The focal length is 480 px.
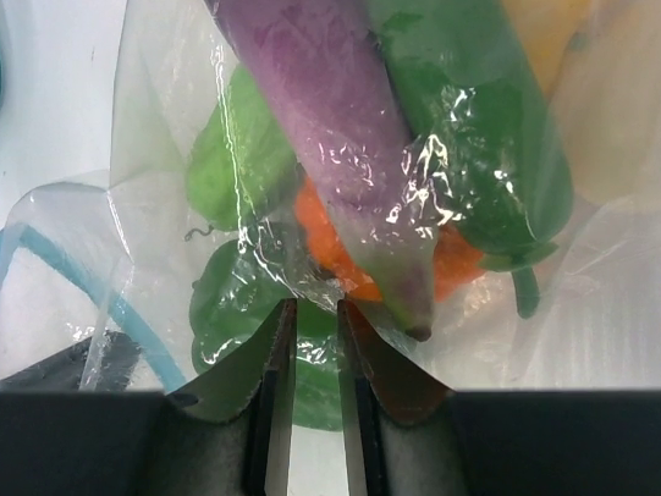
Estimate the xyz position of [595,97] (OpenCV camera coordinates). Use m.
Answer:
(0.087, -0.049, 0.157)

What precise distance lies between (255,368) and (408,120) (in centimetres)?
7.4

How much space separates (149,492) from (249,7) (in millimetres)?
119

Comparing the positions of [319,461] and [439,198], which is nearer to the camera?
[439,198]

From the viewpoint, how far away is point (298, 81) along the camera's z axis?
125 mm

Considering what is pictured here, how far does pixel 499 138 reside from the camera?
0.120 meters

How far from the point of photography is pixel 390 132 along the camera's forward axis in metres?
0.127

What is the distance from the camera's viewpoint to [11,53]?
353 mm

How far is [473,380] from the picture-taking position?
0.658 feet

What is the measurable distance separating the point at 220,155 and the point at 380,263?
0.301ft

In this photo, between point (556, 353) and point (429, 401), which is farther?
point (556, 353)

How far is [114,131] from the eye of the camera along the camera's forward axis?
0.304m

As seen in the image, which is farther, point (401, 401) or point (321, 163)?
point (321, 163)

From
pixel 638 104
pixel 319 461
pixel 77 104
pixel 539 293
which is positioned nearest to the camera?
pixel 638 104

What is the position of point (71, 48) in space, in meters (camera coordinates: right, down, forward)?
(-0.173, -0.134, 0.314)

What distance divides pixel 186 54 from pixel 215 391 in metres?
0.230

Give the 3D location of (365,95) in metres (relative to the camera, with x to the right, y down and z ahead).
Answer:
(0.009, -0.040, 0.126)

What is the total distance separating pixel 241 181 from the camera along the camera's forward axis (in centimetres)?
18.9

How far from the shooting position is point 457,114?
12.1 centimetres

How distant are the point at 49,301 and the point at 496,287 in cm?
34.8

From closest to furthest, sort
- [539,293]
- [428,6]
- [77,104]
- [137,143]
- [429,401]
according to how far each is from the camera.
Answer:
[429,401] < [428,6] < [539,293] < [137,143] < [77,104]

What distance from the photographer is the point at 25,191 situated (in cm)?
37.7

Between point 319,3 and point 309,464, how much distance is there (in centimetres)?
23.4
